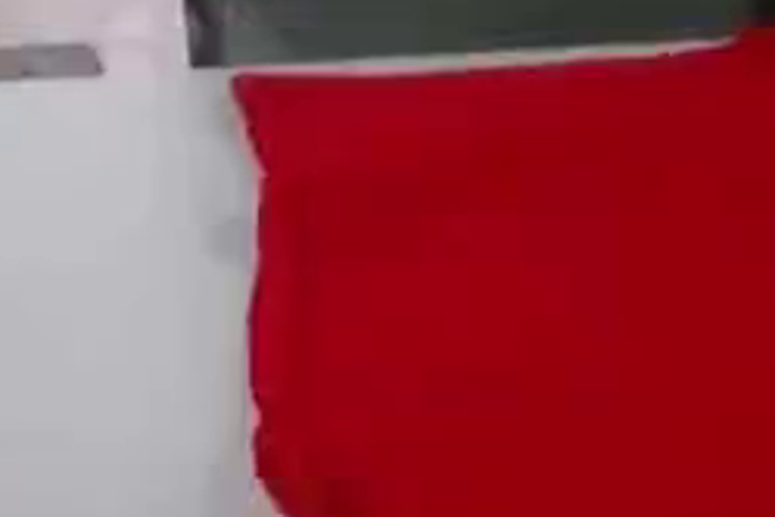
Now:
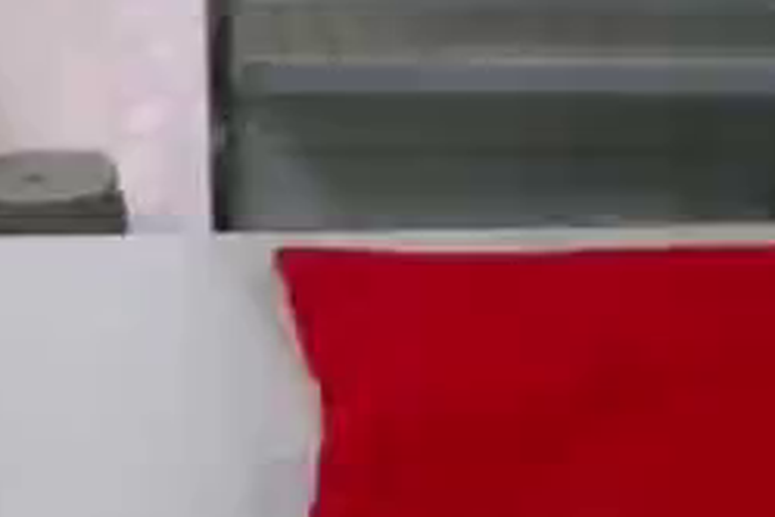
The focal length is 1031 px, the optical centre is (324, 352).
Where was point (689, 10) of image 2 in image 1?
out of view
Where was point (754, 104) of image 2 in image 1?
out of view
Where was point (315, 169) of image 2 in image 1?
[292, 50]
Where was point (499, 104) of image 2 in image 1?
out of view
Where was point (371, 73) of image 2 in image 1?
out of view
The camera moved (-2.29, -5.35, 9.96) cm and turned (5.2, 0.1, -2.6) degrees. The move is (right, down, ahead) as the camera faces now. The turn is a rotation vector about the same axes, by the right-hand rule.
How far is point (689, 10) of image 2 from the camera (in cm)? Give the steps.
Match in image 1: out of view, so can't triangulate
Depth ≈ 148.0 cm
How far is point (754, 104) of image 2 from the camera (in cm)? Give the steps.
Match in image 1: out of view, so can't triangulate
Depth ≈ 157.5 cm
